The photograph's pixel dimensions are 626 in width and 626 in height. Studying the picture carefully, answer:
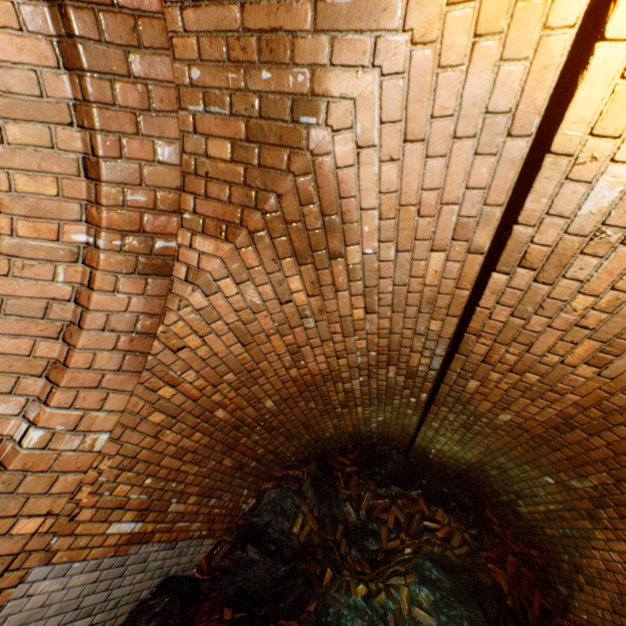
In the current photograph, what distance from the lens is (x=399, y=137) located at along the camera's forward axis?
4.15ft

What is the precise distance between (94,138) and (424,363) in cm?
275

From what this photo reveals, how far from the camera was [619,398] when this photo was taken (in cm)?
203

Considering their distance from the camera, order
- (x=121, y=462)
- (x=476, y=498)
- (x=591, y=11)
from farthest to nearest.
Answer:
(x=476, y=498) → (x=121, y=462) → (x=591, y=11)

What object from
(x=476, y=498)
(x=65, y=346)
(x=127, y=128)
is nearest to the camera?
(x=127, y=128)

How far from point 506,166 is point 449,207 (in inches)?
10.9

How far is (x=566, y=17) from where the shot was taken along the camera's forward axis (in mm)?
905

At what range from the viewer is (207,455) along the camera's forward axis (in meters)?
3.16

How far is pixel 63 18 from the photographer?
114 cm

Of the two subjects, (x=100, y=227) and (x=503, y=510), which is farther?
(x=503, y=510)

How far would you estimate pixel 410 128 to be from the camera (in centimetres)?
123

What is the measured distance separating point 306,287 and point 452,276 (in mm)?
875

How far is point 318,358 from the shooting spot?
286 cm

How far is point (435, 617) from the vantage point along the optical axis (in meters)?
3.95

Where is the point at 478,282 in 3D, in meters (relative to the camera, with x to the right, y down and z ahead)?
(0.97, -0.18, 1.87)

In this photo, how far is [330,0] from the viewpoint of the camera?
3.47ft

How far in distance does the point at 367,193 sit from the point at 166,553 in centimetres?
389

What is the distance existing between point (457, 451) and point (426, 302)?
3151 mm

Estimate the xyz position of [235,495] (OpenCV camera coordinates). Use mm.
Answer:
(-1005, 2384, 4189)

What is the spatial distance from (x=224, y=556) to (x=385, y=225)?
4.62m

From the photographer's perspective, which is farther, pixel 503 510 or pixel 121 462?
pixel 503 510

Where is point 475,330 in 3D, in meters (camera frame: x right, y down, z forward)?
(1.05, 0.11, 2.06)
